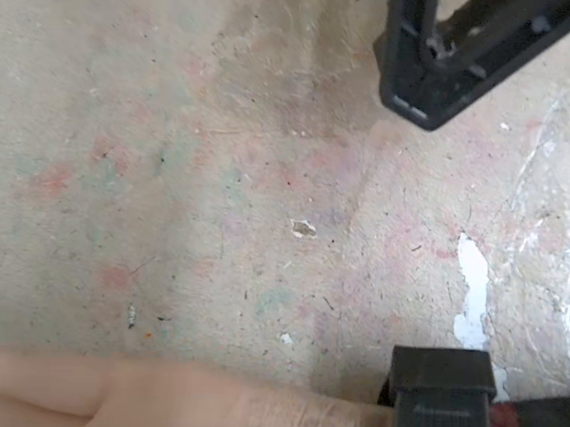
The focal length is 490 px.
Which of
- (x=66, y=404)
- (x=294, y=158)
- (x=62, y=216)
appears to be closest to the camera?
(x=66, y=404)

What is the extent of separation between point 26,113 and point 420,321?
0.18 m

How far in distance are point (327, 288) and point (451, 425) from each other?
8.4 cm

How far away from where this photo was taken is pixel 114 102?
0.735 feet

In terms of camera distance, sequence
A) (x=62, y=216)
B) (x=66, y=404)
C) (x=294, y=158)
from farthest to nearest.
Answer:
(x=62, y=216) > (x=294, y=158) > (x=66, y=404)

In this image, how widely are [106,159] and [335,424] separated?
0.14m

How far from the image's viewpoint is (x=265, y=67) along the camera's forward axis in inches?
8.19

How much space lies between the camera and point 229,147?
0.21 metres

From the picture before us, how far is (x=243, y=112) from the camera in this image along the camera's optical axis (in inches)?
8.15

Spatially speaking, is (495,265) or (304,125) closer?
(495,265)

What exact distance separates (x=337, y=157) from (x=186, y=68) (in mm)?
73

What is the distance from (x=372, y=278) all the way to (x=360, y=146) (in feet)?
0.16

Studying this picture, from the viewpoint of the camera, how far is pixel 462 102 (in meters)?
0.10

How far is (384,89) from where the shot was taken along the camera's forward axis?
106 mm

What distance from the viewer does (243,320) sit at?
19.2 centimetres

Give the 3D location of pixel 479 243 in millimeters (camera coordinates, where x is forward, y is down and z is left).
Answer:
(171, 10, -72)

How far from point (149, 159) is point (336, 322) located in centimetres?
9.7

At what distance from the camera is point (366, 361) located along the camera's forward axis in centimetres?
17.6

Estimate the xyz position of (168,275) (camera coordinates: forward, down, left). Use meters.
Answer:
(0.203, 0.022, 0.041)

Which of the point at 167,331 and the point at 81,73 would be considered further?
the point at 81,73

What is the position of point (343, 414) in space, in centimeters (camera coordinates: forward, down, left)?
(13.0, 4.9, -1.6)

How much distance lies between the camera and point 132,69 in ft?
0.74
